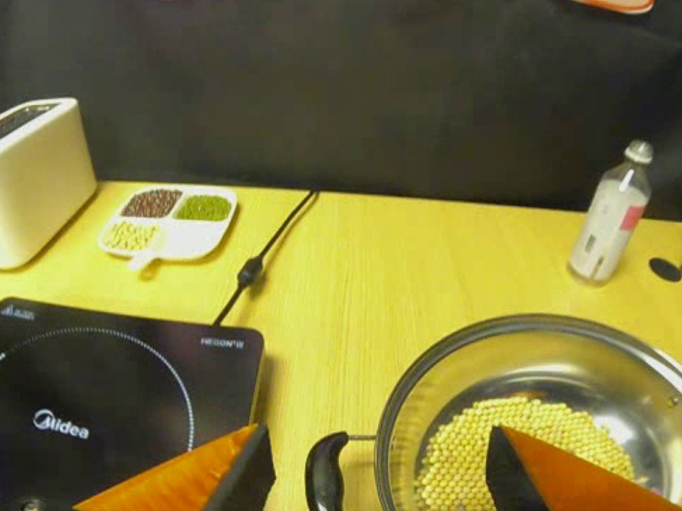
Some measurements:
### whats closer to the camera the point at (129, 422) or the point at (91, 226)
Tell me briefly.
Going with the point at (129, 422).

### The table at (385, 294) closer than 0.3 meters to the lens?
no

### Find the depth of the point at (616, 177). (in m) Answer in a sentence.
The depth is 0.399 meters.

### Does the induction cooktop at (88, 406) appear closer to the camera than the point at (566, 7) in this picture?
yes

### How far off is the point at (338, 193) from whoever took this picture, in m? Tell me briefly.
Estimated at 0.621 meters.

